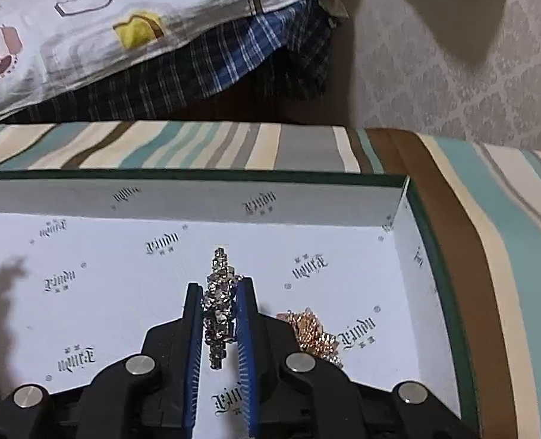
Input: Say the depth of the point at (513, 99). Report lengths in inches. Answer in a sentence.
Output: In camera coordinates, the point at (513, 99) has a depth of 21.7 inches.
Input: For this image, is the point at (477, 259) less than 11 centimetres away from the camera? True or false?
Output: False.
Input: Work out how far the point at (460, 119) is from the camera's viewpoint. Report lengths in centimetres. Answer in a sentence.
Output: The point at (460, 119) sits 66.9 centimetres from the camera.
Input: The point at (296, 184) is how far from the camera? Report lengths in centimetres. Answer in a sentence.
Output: The point at (296, 184) has a depth from the camera of 18.2 centimetres.
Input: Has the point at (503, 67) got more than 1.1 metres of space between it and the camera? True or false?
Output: False.
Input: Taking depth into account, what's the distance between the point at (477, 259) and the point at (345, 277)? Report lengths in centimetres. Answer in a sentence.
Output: Measured point to point, the point at (477, 259) and the point at (345, 277) are 7.8 centimetres apart.
